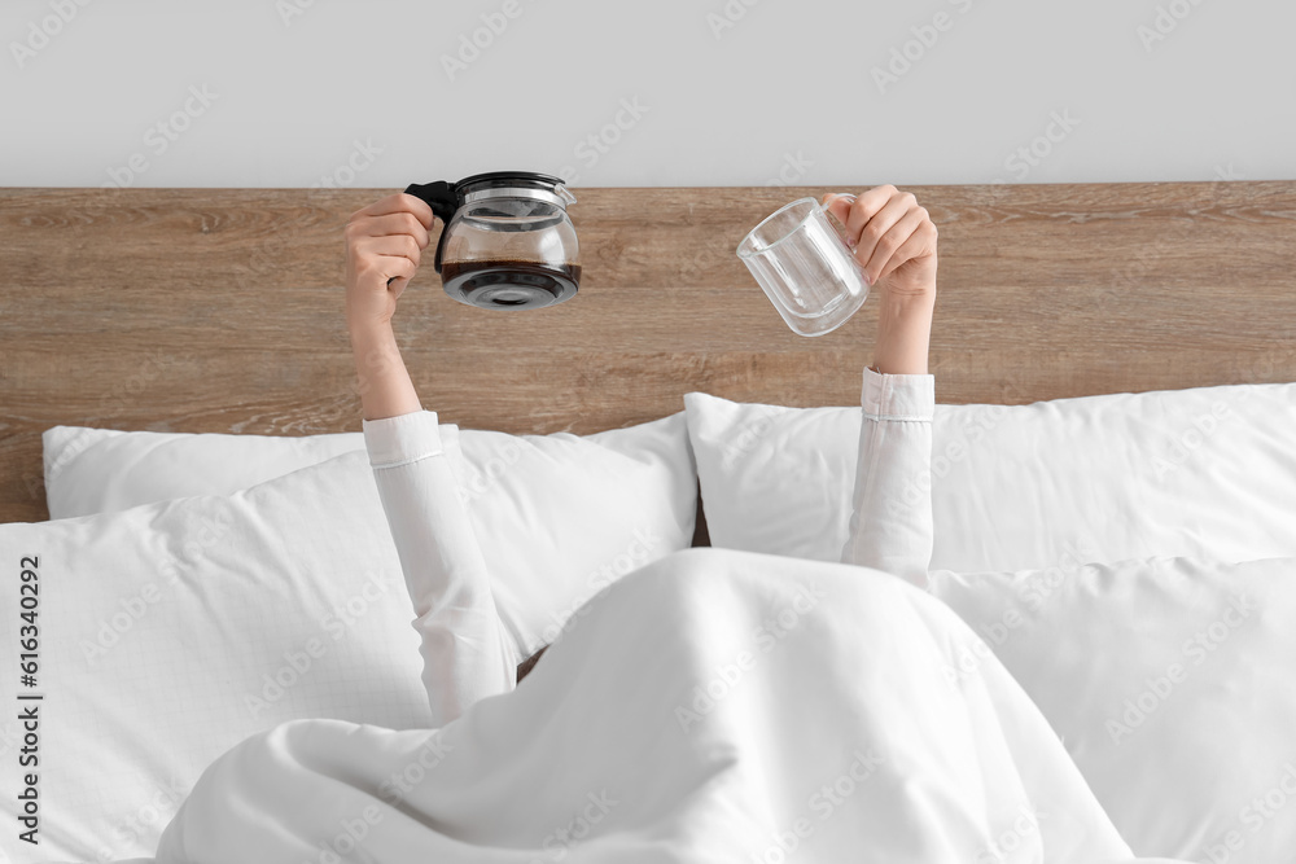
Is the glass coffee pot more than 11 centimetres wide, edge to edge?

yes

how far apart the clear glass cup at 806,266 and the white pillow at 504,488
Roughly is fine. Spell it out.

fifty centimetres

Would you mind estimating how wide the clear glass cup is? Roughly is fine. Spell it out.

nine centimetres

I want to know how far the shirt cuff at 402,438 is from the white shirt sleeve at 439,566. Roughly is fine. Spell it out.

thirteen centimetres

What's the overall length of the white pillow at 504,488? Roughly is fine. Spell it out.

seventy-three centimetres

